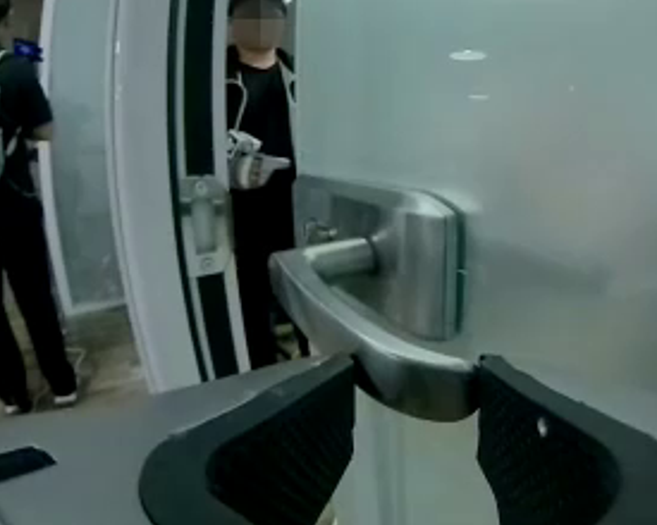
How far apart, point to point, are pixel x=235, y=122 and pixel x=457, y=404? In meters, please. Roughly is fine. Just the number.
1.07
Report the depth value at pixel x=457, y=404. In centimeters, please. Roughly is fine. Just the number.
11
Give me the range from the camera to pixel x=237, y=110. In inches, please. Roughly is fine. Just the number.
40
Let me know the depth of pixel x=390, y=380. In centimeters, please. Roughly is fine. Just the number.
11
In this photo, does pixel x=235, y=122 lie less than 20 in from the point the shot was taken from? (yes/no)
no
